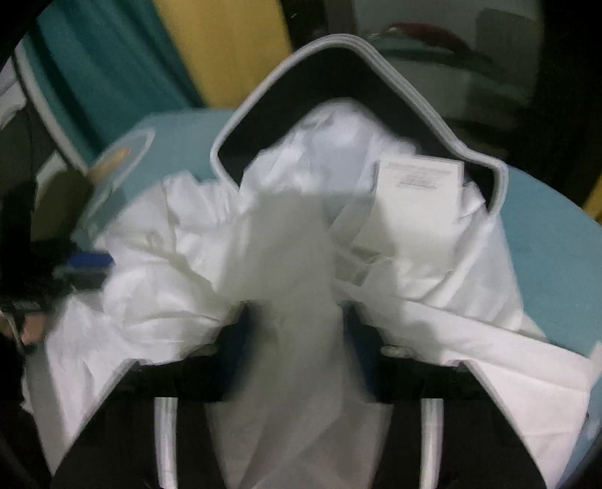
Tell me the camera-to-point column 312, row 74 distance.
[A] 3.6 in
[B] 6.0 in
[B] 6.0 in
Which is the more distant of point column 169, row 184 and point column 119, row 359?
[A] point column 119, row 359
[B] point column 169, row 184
[B] point column 169, row 184
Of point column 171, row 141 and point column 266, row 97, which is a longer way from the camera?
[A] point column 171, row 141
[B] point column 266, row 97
[A] point column 171, row 141
